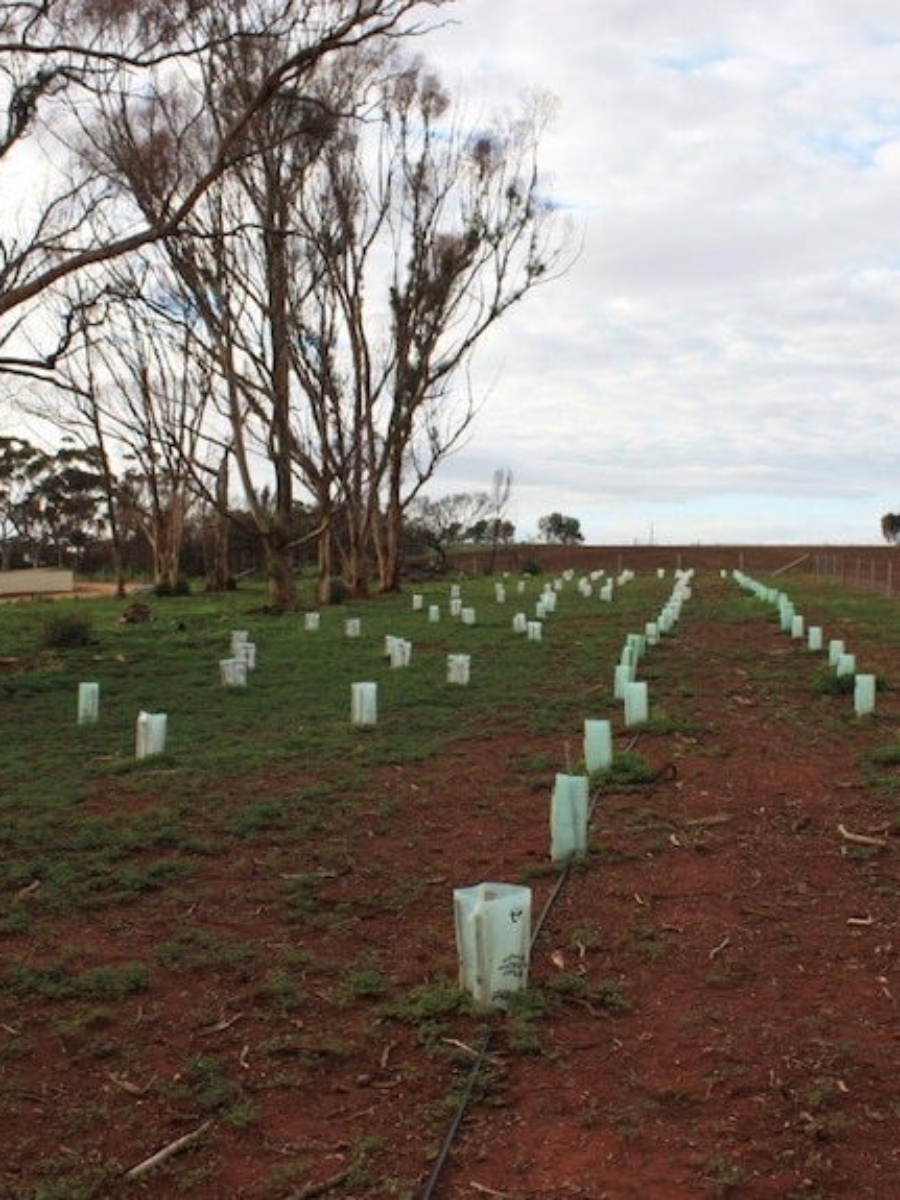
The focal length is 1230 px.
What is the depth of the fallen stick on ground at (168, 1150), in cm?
354.6
